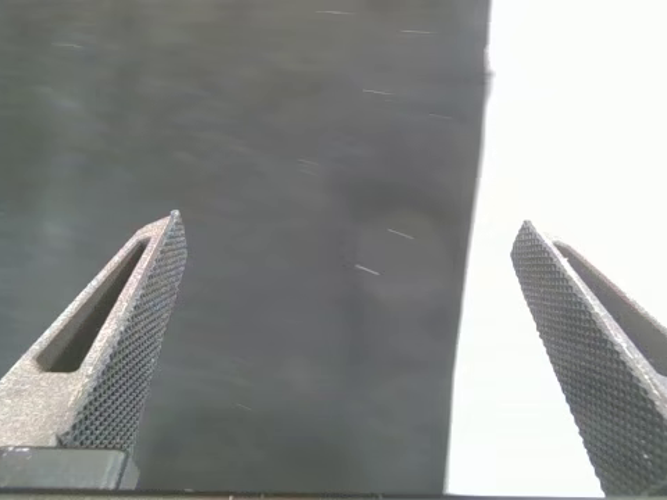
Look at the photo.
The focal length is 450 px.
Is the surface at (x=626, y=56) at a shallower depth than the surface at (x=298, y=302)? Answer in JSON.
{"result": false}
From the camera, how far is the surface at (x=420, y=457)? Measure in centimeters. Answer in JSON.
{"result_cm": 39.5}
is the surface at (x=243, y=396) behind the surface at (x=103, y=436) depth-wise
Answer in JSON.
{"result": true}
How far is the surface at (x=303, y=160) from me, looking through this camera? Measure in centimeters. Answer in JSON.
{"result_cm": 37.7}
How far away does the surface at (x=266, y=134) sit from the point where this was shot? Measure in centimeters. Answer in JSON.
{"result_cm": 36.8}
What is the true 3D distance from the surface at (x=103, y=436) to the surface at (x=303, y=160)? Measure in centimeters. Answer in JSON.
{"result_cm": 31.7}
